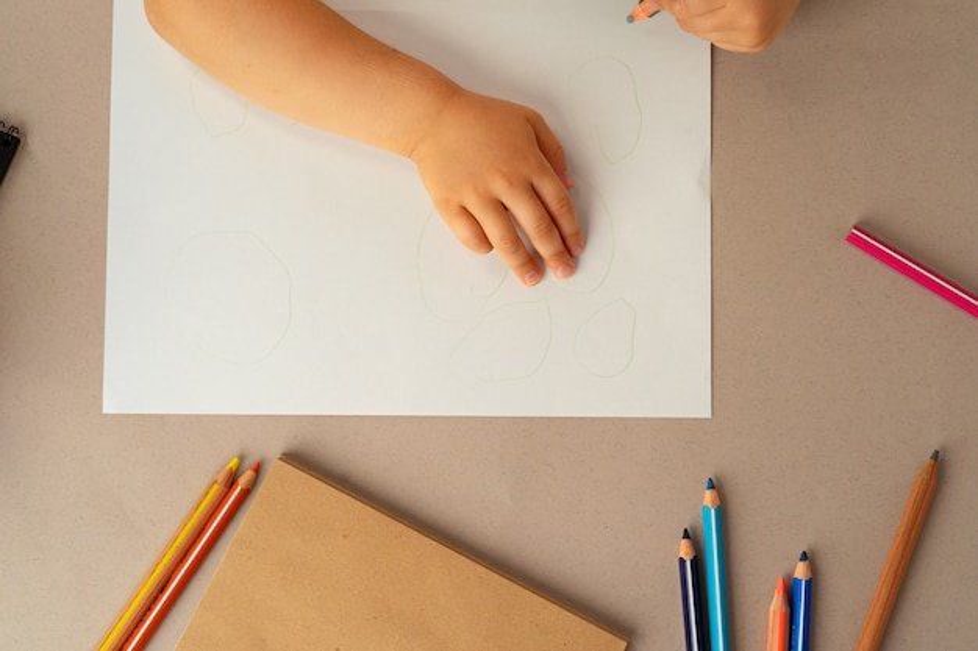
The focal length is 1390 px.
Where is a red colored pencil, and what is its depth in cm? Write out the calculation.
Pixel: (913, 270)
Edges: (849, 231), (977, 308)
Apparent size = √((977 − 849)² + (308 − 231)²) = 149 px
Real size ≈ 7.4 cm
Distance = focal length × real size ÷ apparent size = 1390 × 7.4 ÷ 149 = 69.0 cm
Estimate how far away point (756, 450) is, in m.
0.695
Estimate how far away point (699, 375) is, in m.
0.695
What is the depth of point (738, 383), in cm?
69.6
